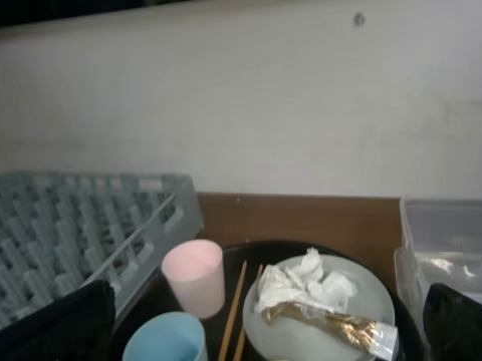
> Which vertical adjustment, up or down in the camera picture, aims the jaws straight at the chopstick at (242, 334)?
down
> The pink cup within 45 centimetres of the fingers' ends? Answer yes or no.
yes
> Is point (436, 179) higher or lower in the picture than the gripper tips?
higher
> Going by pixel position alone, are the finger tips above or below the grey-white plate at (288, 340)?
above
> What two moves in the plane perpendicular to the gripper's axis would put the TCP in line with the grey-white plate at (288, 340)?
right: 2.5 centimetres and down: 26.9 centimetres
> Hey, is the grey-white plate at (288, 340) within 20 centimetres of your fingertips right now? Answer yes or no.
no
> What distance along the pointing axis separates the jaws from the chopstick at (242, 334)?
21.5 centimetres
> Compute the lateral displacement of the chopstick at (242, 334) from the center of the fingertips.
left: 3.2 centimetres
